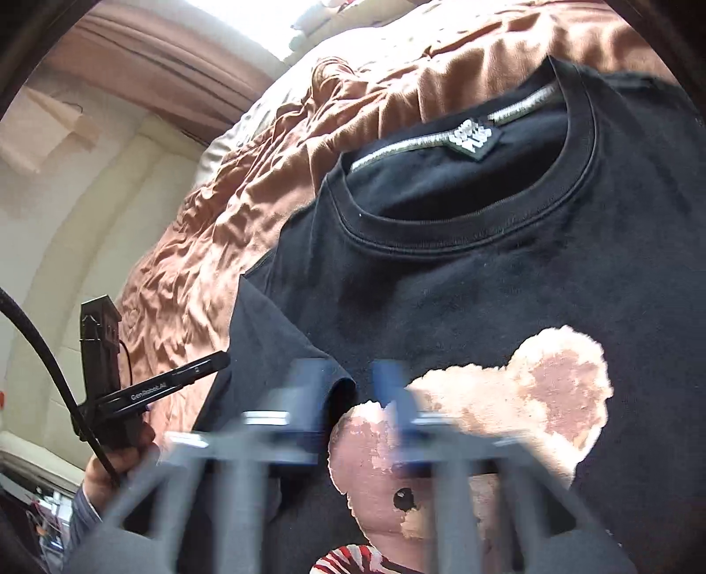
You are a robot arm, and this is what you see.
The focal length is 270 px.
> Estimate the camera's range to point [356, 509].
approx. 102 millimeters
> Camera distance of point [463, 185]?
approx. 131 millimeters
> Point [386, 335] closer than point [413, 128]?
yep
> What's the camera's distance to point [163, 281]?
approx. 546 millimeters
